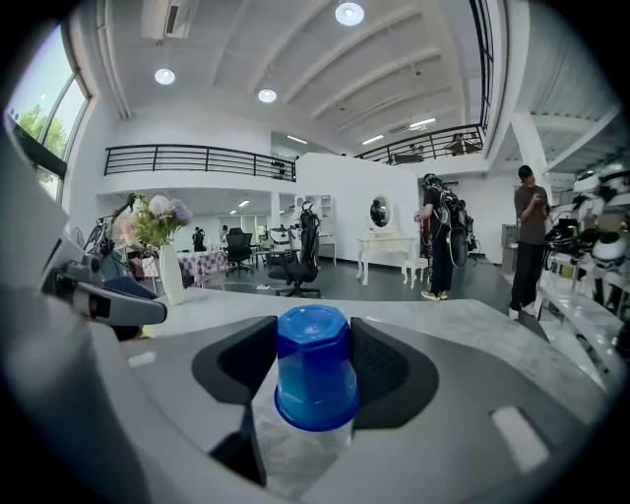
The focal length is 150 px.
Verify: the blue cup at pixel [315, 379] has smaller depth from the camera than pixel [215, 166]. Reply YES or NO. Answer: YES
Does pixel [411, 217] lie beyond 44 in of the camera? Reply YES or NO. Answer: YES
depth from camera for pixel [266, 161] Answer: 456.0 cm
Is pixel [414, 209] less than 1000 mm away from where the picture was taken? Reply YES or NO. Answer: NO
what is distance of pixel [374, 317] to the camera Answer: 34.9 cm
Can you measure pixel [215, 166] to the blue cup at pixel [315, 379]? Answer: 523.1 cm
